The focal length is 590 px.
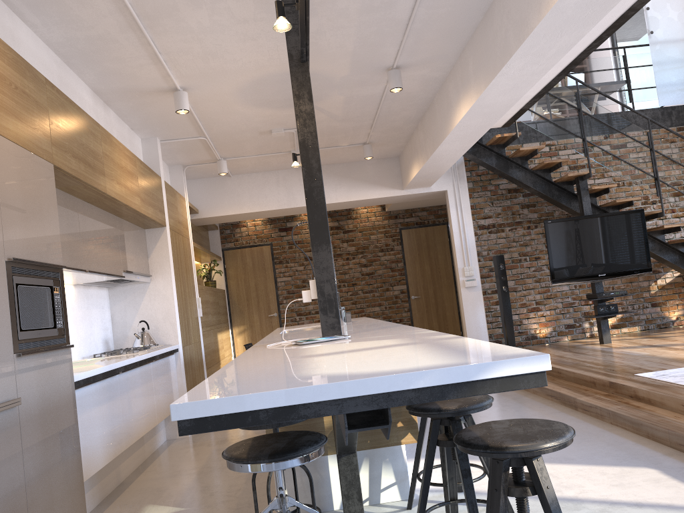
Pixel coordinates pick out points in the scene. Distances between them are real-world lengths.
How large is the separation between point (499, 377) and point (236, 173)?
666cm

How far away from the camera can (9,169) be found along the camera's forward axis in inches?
105

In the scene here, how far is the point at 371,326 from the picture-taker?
140 inches

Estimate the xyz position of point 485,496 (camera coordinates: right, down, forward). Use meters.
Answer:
(0.73, 1.18, 3.02)

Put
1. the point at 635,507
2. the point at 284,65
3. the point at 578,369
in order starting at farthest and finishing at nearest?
the point at 578,369
the point at 284,65
the point at 635,507

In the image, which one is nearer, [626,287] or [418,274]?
[626,287]

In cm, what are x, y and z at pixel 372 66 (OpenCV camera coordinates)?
(24, -156, 463)

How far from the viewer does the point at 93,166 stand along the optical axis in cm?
378

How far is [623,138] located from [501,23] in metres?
4.00

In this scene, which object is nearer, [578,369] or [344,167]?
[578,369]

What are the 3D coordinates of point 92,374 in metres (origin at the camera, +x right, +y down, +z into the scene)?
(-1.41, 0.61, 3.35)

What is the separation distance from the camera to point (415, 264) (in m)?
9.47

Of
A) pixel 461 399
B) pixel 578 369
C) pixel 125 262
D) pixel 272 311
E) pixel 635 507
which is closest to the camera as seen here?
pixel 461 399

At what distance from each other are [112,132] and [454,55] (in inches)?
110

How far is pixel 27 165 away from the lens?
285cm

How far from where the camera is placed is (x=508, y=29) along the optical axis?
11.8 feet

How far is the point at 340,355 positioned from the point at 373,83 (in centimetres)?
363

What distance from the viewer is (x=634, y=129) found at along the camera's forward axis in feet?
22.9

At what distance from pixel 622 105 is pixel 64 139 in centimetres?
615

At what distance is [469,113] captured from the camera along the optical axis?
4666mm

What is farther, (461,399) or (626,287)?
(626,287)

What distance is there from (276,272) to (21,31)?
246 inches

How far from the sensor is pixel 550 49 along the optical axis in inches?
140
